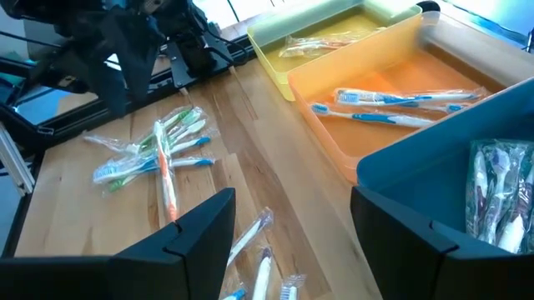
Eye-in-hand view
> Hit the toothbrush at x=392, y=119 from its right side, as seen in the image: would it move toward the picture's middle?
[A] yes
[B] no
A
> In a per-half count of items, which half's total, left or right, does the orange tray at x=429, y=54 add to?
[A] right
[B] left
A
